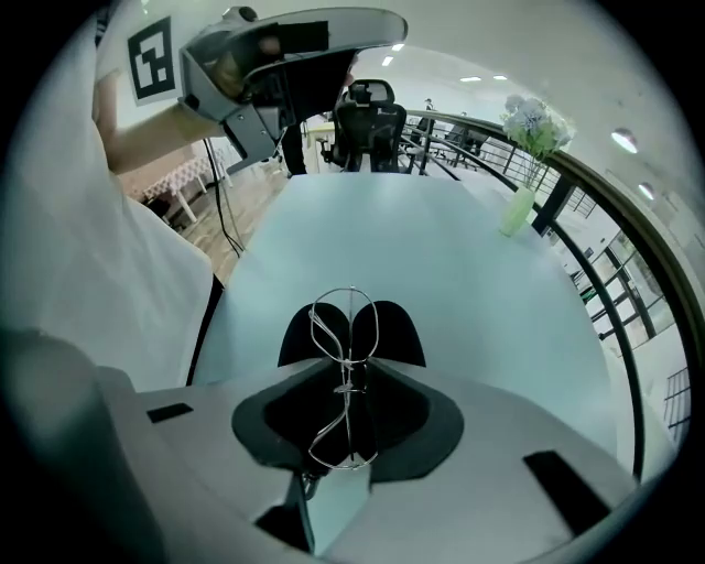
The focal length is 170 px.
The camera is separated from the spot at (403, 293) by 0.22 m.
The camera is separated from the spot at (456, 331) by 0.19 m.
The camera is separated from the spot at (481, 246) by 0.28 m.
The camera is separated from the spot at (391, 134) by 0.90 m.
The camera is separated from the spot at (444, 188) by 0.43 m.
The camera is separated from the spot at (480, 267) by 0.25 m.
